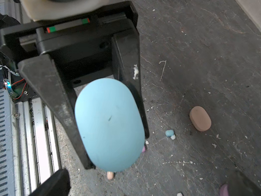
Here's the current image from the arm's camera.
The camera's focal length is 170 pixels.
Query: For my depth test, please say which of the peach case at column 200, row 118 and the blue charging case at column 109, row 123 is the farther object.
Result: The peach case is farther.
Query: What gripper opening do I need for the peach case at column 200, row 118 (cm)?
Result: I'd put it at 4.6 cm.
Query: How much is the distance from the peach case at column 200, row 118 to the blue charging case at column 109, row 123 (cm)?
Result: Approximately 35.2 cm.
